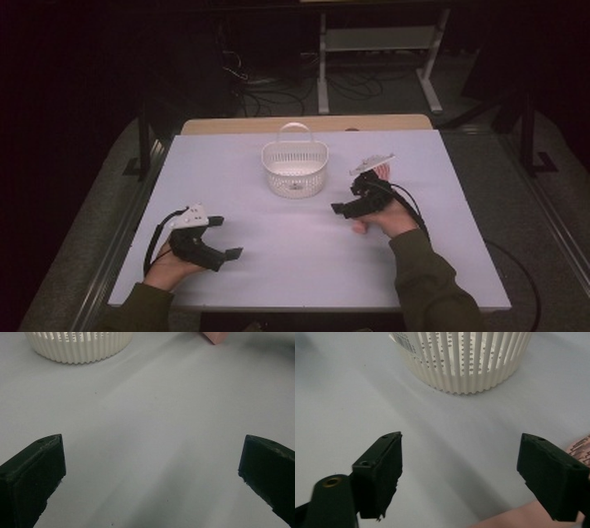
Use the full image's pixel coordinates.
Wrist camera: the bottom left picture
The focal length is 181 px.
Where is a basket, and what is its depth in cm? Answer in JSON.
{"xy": [78, 343], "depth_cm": 20.1}
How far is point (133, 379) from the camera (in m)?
0.223
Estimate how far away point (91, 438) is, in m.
0.167
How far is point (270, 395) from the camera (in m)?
0.233
